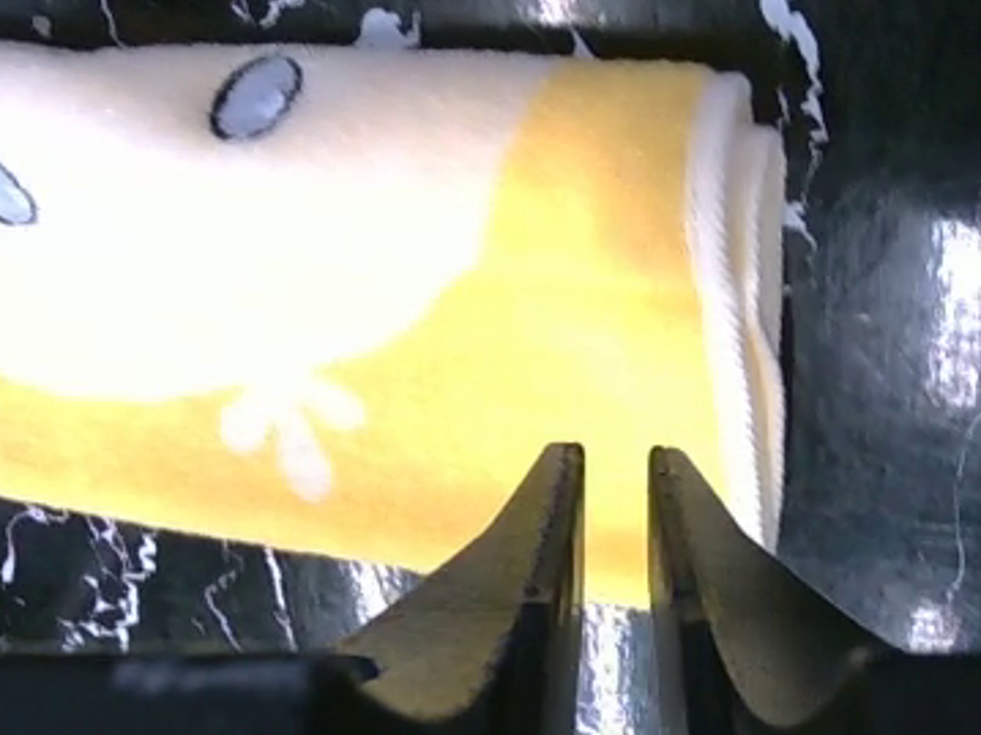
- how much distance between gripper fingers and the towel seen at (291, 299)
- 0.094 meters.
